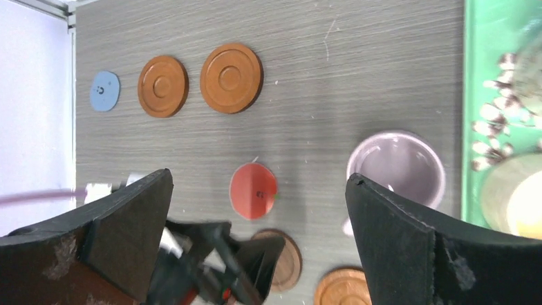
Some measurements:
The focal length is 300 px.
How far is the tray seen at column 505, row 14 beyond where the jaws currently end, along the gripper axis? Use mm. 233 millimeters.
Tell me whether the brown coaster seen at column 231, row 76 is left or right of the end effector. Left.
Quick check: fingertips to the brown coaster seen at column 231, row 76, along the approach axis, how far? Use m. 0.297 meters.
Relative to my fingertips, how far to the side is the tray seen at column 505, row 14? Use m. Right by 0.270 meters.
